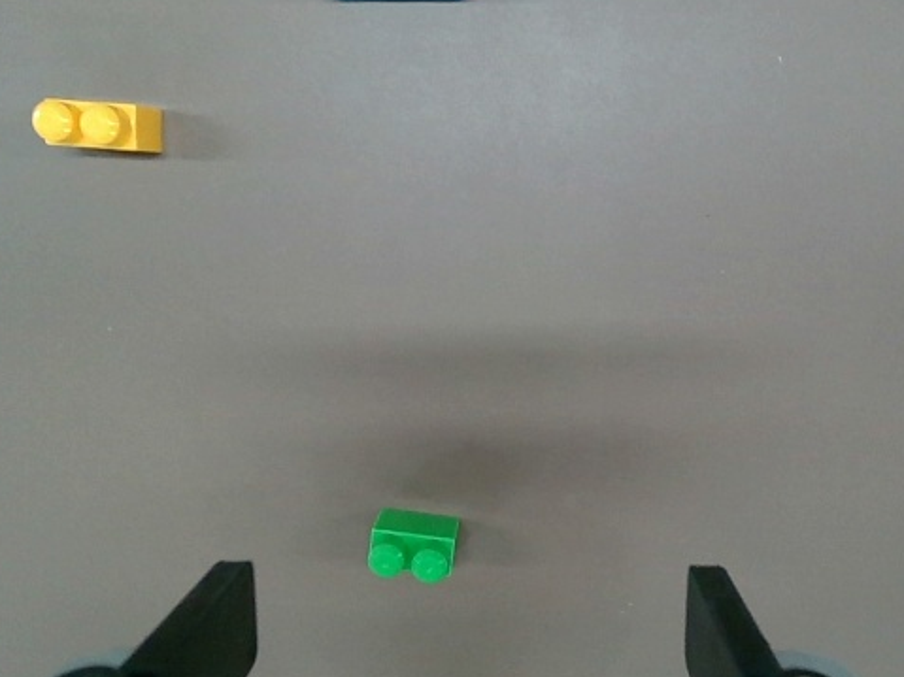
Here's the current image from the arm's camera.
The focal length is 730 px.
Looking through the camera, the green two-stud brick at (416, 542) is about 54 cm away.
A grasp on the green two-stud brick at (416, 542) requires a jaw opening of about 6 cm.
